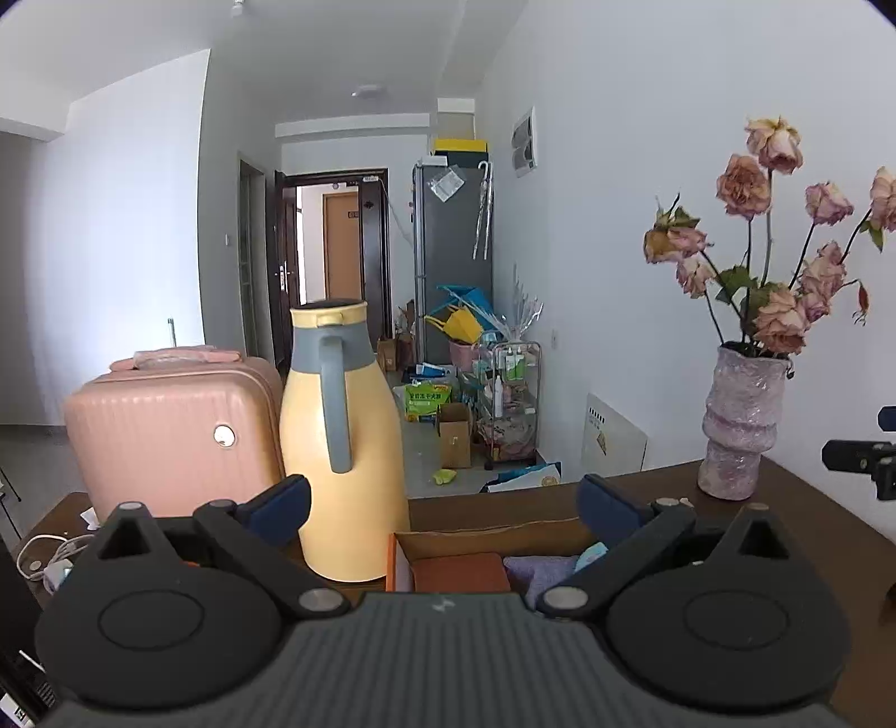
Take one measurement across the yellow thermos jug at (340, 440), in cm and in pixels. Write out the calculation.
True size ≈ 12.8 cm
Endpoints: (281, 446), (400, 435)
Size in the image = √((400 - 281)² + (446 - 435)²) = 120 px
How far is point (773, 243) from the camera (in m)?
0.615
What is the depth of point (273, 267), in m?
3.772
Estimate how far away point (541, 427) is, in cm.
213.8
